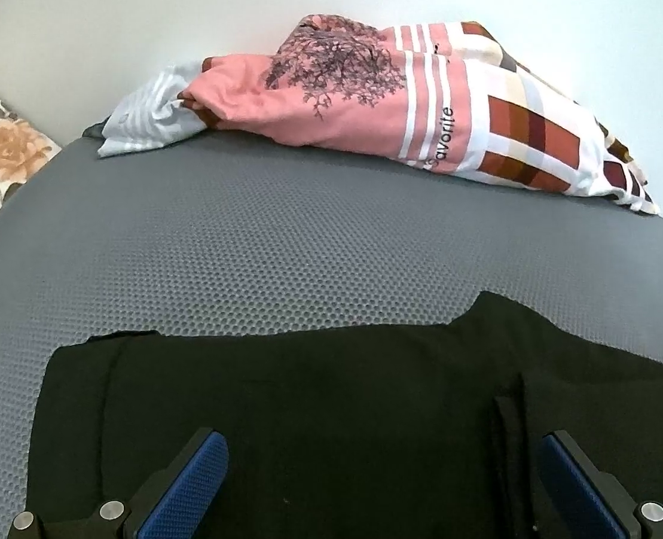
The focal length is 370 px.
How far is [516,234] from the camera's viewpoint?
357 millimetres

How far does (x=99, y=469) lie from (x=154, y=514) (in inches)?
3.18

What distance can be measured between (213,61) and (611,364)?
543 mm

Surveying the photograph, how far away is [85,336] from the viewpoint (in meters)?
0.207

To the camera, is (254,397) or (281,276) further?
(281,276)

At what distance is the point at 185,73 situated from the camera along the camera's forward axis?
418mm

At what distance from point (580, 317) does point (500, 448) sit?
18.4 cm

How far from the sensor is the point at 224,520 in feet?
0.380

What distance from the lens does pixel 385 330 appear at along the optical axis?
7.99 inches

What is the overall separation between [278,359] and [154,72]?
548 millimetres

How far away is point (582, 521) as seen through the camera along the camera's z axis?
0.200 feet

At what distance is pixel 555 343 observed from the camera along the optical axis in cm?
21.7

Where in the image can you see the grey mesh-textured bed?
(237, 254)

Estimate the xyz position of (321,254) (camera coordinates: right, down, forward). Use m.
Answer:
(-0.008, -0.012, 0.290)

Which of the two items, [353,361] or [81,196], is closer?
[353,361]

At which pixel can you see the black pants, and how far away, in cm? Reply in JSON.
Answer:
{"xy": [332, 398], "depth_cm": 16.3}

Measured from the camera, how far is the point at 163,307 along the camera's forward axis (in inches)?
9.18

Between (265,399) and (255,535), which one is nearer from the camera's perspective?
(255,535)

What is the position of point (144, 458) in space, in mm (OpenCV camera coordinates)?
(-80, 73, 123)
